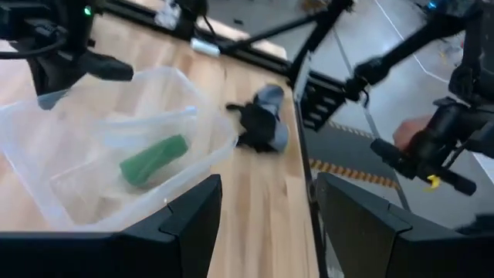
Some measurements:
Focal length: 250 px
For alignment with the bandage seen at x=155, y=157, the direction of travel is left.
The bandage seen at x=155, y=157 lies ahead of the gripper tips, along the gripper axis, by 12.2 inches.
